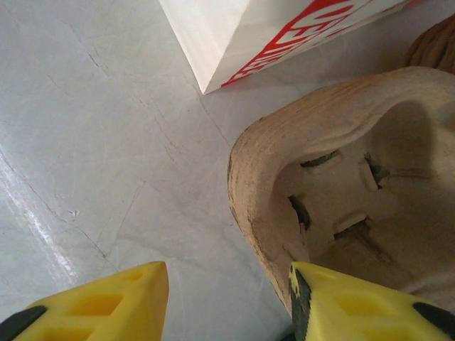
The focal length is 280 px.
Q1. What translation, sideways and vertical only, points the jaws at the brown cardboard cup carrier near (341, 178) (metres)? Positive means left and up.
A1. [-0.062, +0.002]

Q2. Forward gap along the approach axis between gripper tips and the brown cardboard cup carrier near (341, 178) (metres)?
A2. 0.066

